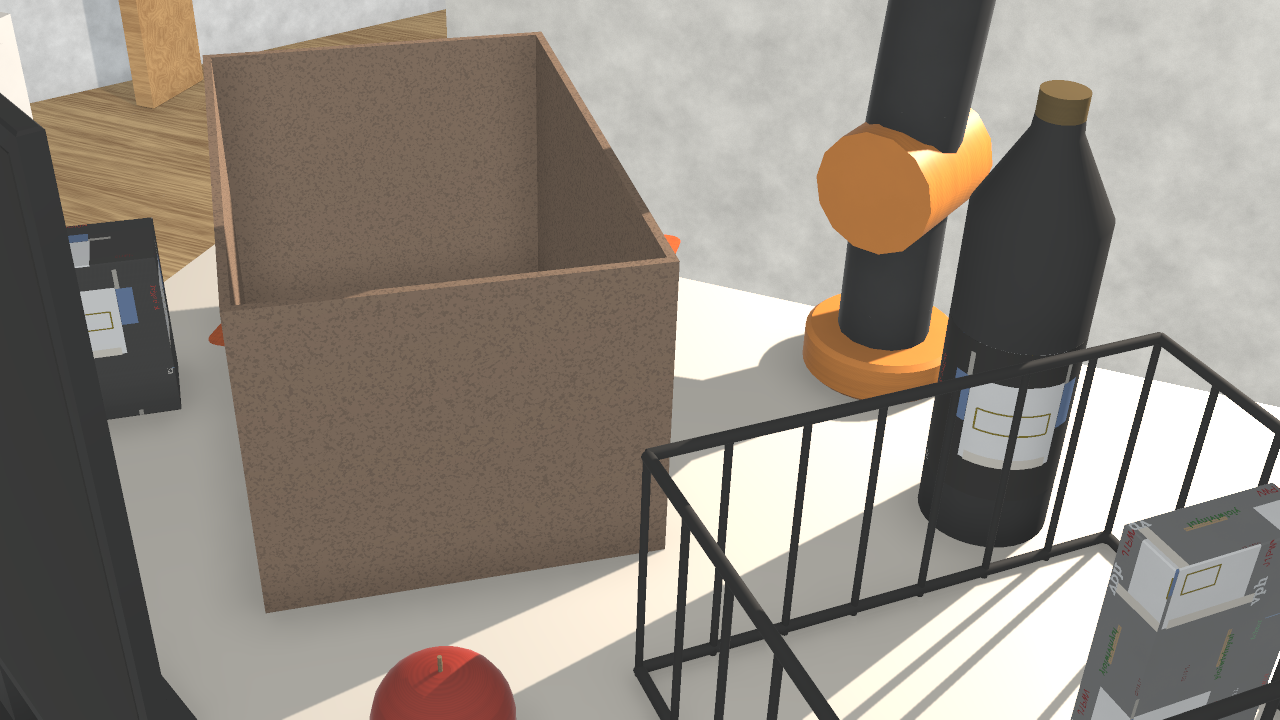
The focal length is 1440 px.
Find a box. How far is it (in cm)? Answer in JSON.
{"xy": [127, 316], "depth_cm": 102.5}
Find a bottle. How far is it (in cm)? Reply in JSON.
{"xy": [1019, 319], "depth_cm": 87.7}
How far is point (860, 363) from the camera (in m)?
1.097
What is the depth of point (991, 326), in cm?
88.9
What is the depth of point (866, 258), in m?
1.079
